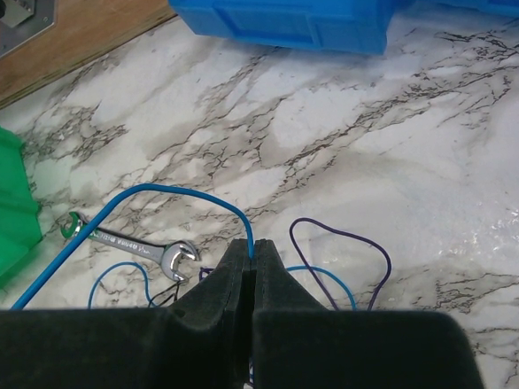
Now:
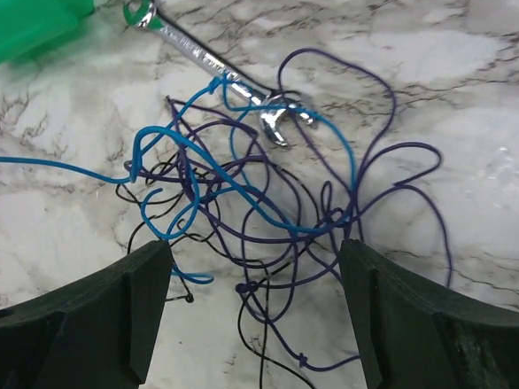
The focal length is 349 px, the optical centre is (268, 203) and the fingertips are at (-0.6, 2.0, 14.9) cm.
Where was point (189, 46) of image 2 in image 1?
[108, 237]
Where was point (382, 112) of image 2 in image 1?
[236, 233]
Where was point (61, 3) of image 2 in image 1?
[15, 241]
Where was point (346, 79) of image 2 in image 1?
[209, 221]
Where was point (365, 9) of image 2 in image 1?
[206, 176]
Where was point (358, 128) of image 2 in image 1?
[225, 248]
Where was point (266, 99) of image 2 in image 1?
[162, 253]
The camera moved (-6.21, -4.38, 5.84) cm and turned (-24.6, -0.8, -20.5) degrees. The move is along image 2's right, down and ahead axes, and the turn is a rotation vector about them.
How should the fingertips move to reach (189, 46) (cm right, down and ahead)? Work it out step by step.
Same point in image 1: (108, 237)
Lens distortion: small
Without the rotation = (108, 237) rotated by (24.6, 0.8, 20.5) degrees = (126, 22)
Parallax in x = 126 − 189 = -63 px
Pixels from centre = 126 − 268 = -142 px
Depth = (focal length × move right − pixels from centre × move ahead) / parallax = (349 × (-6.21) − (-142) × 5.84) / (-63) = (-2167.29 − (-829.28)) / (-63) = -1338.01 / (-63) = 21.2 cm
Right of the camera = (x − centre x) × depth / focal length = (189 − 268) × 21.2 / 349 = -4.8 cm
Down from the camera = (y − centre y) × depth / focal length = (46 − 203) × 21.2 / 349 = -9.5 cm
Offset = (right, down, depth) − fingertips = (-4.8, -9.5, 21.2) − (-0.6, 2.0, 14.9) = (-4.2, -11.5, 6.3) cm
Is that point where the fingertips would close? no
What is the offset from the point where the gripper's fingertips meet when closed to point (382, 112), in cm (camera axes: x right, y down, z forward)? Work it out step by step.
Same point in image 1: (236, 233)
Lens distortion: small
Without the rotation = (236, 233) rotated by (24.6, 0.8, 20.5) degrees = (258, 68)
Parallax in x = 258 − 382 = -124 px
Pixels from centre = 258 − 268 = -10 px
Depth = (focal length × move right − pixels from centre × move ahead) / parallax = (349 × (-6.21) − (-10) × 5.84) / (-124) = (-2167.29 − (-58.4)) / (-124) = -2108.89 / (-124) = 17.0 cm
Right of the camera = (x − centre x) × depth / focal length = (382 − 268) × 17.0 / 349 = 5.6 cm
Down from the camera = (y − centre y) × depth / focal length = (112 − 203) × 17.0 / 349 = -4.4 cm
Offset = (right, down, depth) − fingertips = (5.6, -4.4, 17.0) − (-0.6, 2.0, 14.9) = (6.2, -6.4, 2.1) cm
Is that point where the fingertips would close? no
